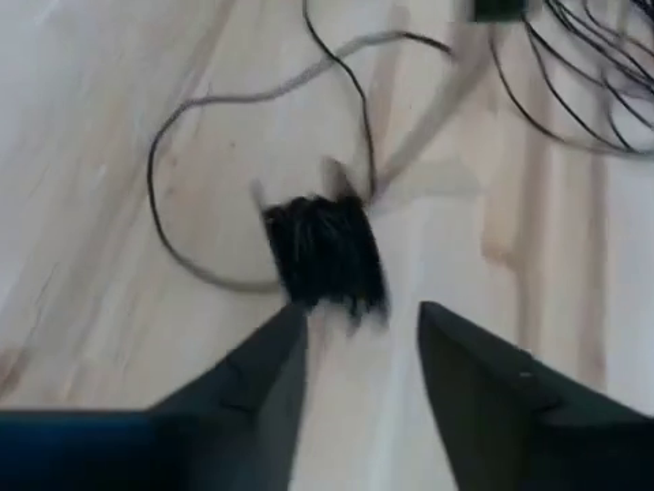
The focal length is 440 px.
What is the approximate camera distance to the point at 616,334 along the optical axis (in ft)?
0.86

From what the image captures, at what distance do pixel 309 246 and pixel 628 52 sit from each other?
31.7 centimetres

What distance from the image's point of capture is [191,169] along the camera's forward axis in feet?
0.73

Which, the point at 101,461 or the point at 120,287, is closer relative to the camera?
the point at 101,461

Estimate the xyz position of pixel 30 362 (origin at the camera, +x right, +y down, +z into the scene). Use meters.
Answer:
(-0.123, 0.048, 0.180)

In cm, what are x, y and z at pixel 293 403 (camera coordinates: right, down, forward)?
(-0.6, 2.8, 7.9)

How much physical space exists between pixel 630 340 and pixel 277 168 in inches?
9.14

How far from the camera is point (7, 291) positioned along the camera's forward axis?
185 mm

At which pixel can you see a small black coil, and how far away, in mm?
[324, 255], 199 mm

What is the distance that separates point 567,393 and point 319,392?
0.521 ft

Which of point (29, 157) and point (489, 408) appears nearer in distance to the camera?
point (489, 408)

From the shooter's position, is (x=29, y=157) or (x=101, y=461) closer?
(x=101, y=461)

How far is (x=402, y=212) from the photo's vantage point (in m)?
0.25

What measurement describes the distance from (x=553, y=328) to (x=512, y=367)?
21.2 cm

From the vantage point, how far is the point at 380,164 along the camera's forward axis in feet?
0.83

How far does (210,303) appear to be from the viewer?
206mm

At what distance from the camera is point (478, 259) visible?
252 millimetres

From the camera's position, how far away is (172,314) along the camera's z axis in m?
0.20
